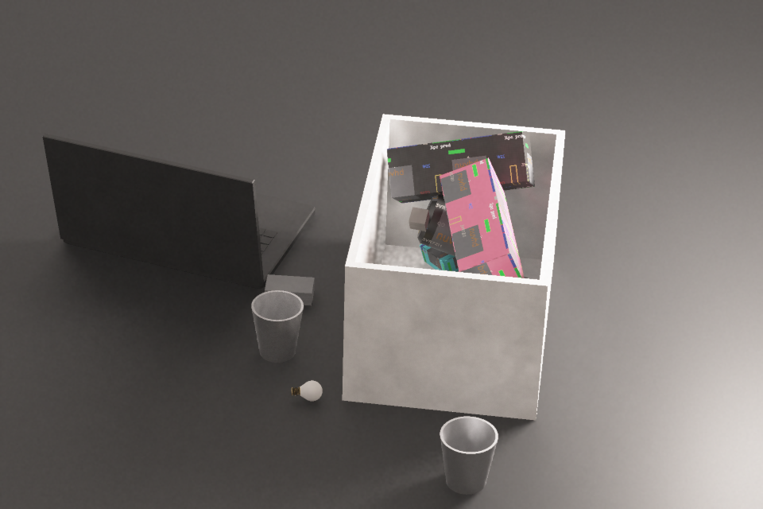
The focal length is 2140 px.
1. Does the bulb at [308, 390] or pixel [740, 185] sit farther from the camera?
pixel [740, 185]
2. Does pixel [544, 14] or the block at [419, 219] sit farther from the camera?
pixel [544, 14]
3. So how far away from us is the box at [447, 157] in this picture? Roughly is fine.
2.9 m
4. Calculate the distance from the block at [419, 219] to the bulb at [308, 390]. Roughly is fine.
0.3 m
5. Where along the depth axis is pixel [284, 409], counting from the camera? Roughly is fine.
2.8 m
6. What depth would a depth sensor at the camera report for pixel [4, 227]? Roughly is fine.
3.2 m
